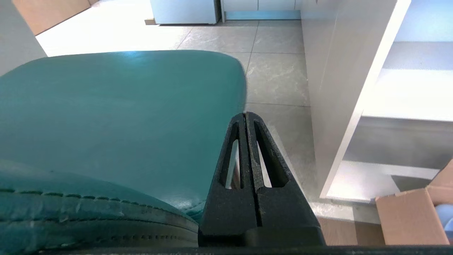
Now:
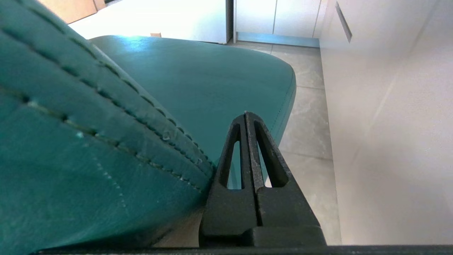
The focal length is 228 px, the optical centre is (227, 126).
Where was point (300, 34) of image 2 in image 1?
[283, 8]
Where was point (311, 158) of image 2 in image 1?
[295, 107]
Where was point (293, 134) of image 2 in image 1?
[280, 91]
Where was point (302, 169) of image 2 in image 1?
[288, 116]
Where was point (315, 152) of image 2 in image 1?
[298, 104]
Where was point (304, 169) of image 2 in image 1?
[289, 116]
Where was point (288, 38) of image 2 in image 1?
[272, 13]
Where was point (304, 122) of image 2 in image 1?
[288, 81]
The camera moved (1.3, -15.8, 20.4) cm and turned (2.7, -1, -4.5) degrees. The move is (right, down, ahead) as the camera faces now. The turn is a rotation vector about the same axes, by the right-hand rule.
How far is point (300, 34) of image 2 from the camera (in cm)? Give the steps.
In image 1: (283, 8)
Lens distortion: small
With the camera's turn undone = (283, 8) rotated by (-2.7, 1, 4.5) degrees = (294, 26)
Shift in y = 26 − 34 = -8 px, too small to triangulate
Depth ≈ 177.8 cm
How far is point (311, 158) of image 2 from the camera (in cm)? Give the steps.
In image 1: (295, 107)
Lens distortion: small
With the camera's turn undone = (295, 107) rotated by (-2.7, 1, 4.5) degrees = (300, 123)
Shift in y = 123 − 158 = -35 px
Pixels from centre = 123 − 126 = -3 px
Depth = (focal length × move down − pixels from centre × move ahead) / shift = (228 × (-15.8) − (-3) × 20.4) / (-35) = (-3602.4 − (-61.2)) / (-35) = -3541.2 / (-35) = 101.2 cm
